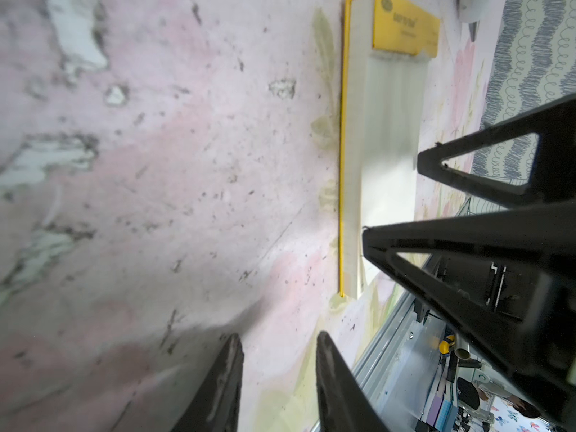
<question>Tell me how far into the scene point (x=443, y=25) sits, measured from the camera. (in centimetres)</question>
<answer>20.6 cm</answer>
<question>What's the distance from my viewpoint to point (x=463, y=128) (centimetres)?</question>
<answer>37.4 cm</answer>
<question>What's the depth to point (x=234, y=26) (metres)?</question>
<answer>0.069 m</answer>
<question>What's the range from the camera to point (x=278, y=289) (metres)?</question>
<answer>0.111 m</answer>
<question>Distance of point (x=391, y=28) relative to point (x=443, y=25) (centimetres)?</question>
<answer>14.7 cm</answer>
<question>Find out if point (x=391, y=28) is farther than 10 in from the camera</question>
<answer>nope</answer>
